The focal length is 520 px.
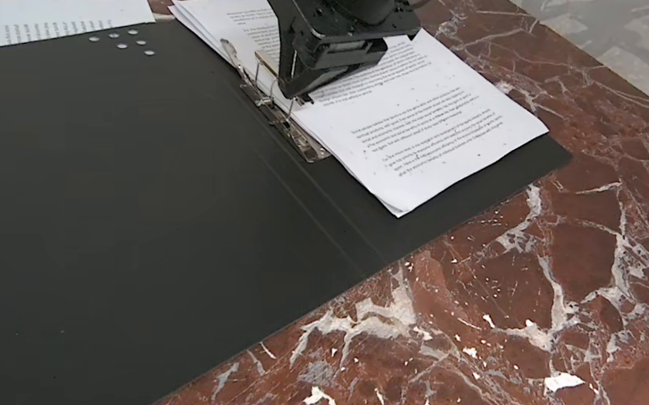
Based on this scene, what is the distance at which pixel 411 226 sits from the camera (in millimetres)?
373

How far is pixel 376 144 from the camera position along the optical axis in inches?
16.91

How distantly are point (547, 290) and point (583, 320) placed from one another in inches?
1.21

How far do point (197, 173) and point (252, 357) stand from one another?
0.462 feet

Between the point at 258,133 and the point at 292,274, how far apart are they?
0.130m

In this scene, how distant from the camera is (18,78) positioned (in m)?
0.430

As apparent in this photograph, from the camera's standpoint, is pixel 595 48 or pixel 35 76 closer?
pixel 35 76

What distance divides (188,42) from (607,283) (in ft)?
1.301

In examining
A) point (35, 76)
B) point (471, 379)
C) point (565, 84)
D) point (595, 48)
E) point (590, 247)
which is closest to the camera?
point (471, 379)

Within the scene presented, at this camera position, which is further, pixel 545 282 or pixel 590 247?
pixel 590 247

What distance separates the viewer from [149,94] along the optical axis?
0.437 metres

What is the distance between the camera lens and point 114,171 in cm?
37.7

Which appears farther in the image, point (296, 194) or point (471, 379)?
point (296, 194)

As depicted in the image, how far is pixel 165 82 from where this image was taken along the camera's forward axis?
0.449 m

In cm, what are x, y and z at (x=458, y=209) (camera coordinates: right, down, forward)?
(10.6, 0.6, 39.0)

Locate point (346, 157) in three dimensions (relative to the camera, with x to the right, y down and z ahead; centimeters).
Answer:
(2.1, -3.2, 41.3)

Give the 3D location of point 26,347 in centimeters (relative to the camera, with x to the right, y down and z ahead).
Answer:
(-14.3, 6.9, 29.0)

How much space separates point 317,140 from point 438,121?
118mm

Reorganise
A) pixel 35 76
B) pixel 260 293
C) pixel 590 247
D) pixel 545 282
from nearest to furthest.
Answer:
pixel 260 293
pixel 545 282
pixel 590 247
pixel 35 76

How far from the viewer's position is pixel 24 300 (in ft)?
1.011

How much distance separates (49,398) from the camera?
0.273m

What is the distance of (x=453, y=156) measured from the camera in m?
0.432

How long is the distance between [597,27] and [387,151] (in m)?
0.411
